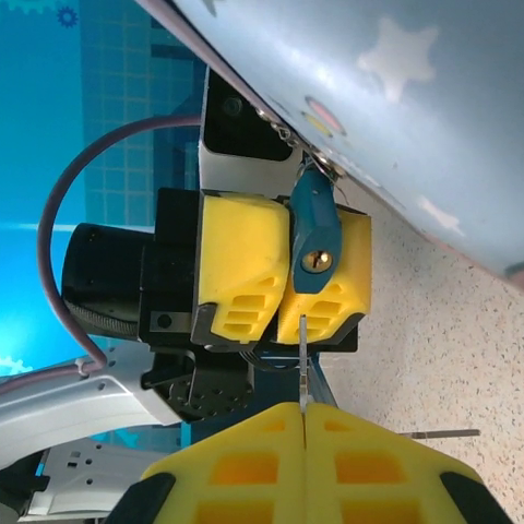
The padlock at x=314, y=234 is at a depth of 11 centimeters.
